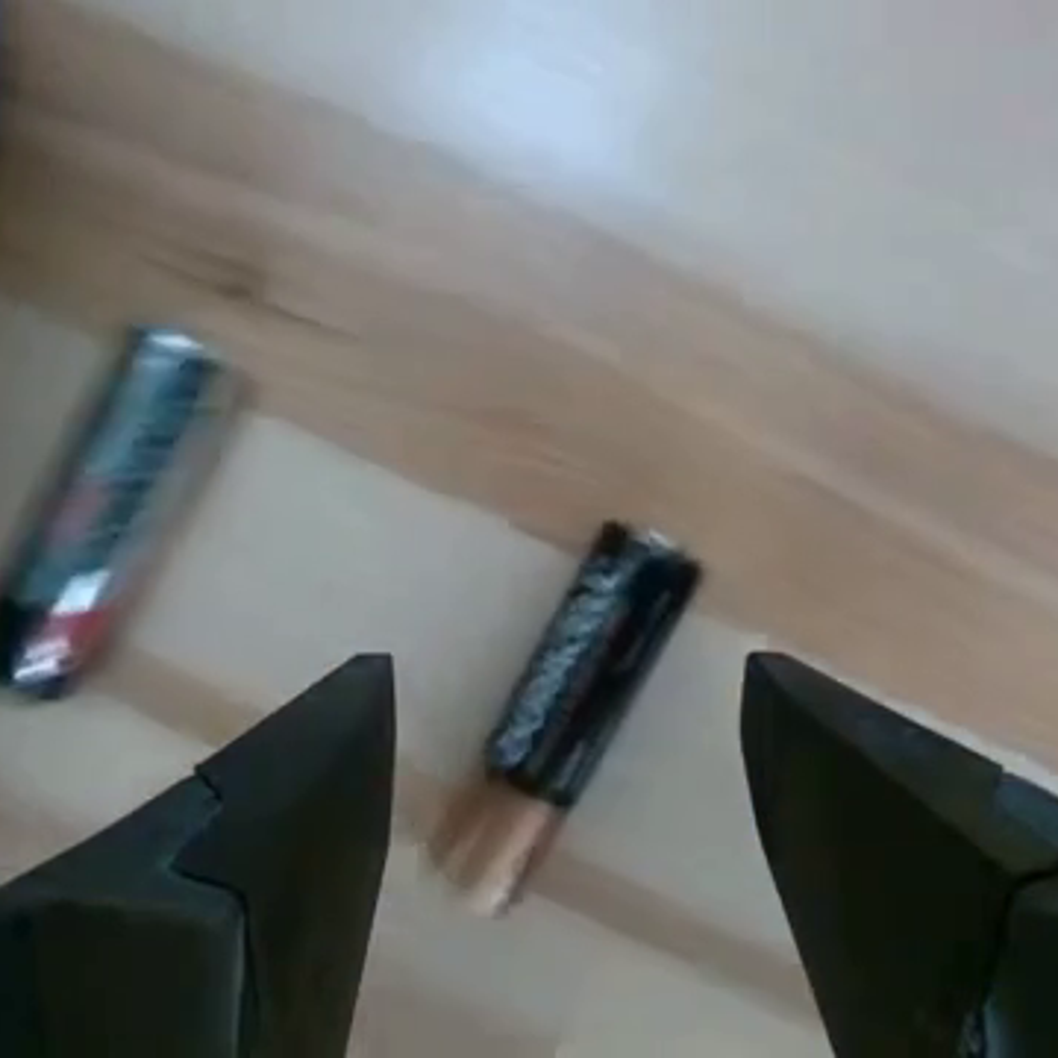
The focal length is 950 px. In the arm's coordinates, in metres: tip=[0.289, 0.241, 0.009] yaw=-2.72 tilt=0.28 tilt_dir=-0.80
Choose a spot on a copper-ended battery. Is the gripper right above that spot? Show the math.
Copper-ended battery: pixel (571, 706)
Spot straight below the gripper: (568, 686)
Offset right in the picture ≈ 0.001 m
Offset up in the picture ≈ -0.003 m
Picture right, in the arm's axes = (cos(yaw), sin(yaw)) = (cos(-2.72), sin(-2.72)) = (-0.912, -0.409)
Picture up, in the arm's axes = (-sin(yaw), cos(yaw)) = (0.409, -0.912)
Move = offset right × picture right + offset up × picture up = 0.001 × (-0.912, -0.409) + (-0.003) × (0.409, -0.912) = (-0.002, 0.002) m
New position = tip + move = (0.289, 0.241) + (-0.002, 0.002) = (0.287, 0.243) m
Length of the move = √((-0.002)² + 0.002²) = 0.003 m
Lined up (within 0.02 m)? 0.003 < 0.02, so yes
